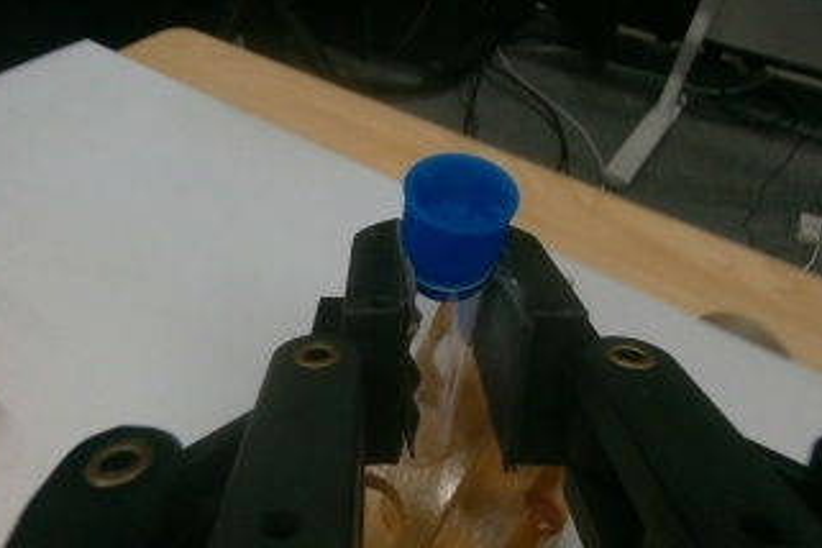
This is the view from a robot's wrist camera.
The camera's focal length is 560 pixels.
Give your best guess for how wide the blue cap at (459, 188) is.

0.015 m

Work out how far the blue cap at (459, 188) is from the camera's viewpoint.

0.083 m

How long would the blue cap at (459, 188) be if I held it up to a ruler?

0.022 m

